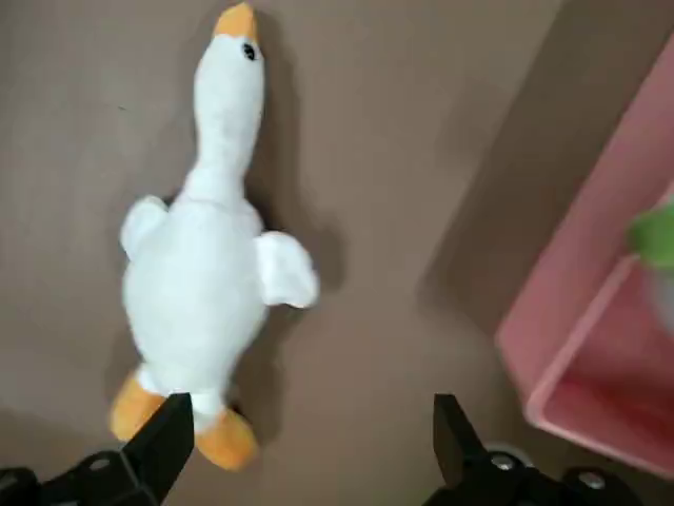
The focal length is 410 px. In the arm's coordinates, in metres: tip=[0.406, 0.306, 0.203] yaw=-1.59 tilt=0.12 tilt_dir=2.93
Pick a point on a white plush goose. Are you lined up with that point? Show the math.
White plush goose: pixel (199, 284)
Going straight down, the gripper lands at: (334, 264)
Gap right in the image ≈ -0.086 m
Gap up in the image ≈ 0.008 m, after correcting for the viewing angle (in raw pixels, the point is below the landing spot)
Image right, in the arm's axes = (cos(yaw), sin(yaw)) = (cos(-1.59), sin(-1.59)) = (-0.019, -1.000)
Image up, in the arm's axes = (-sin(yaw), cos(yaw)) = (1.000, -0.019)
Move = gap right · image right + gap up · image up = -0.086 · (-0.019, -1.000) + 0.008 · (1.000, -0.019) = (0.010, 0.086) m
New position = tip + move = (0.406, 0.306) + (0.010, 0.086) = (0.416, 0.392) m
Length of the move = √(0.010² + 0.086²) = 0.087 m
Lined up (within 0.02 m)? 0.087 ≥ 0.02, so no
